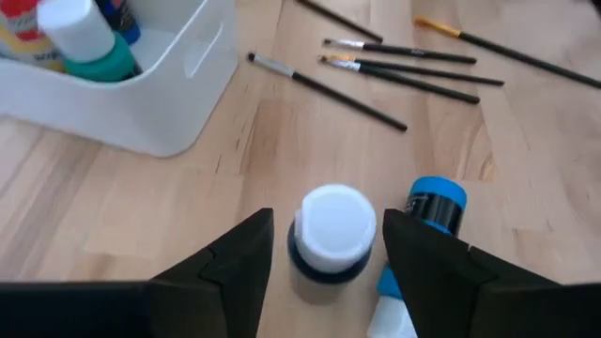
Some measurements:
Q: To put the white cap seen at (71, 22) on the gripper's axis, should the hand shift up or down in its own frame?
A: up
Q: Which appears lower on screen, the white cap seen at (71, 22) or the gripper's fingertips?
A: the gripper's fingertips
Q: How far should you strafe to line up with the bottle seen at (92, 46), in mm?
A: left by 115
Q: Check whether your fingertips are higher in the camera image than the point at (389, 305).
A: yes
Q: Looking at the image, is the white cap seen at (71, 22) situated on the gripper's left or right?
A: left
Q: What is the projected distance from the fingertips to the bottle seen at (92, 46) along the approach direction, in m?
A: 0.064
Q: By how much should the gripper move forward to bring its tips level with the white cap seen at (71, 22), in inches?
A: 2.3
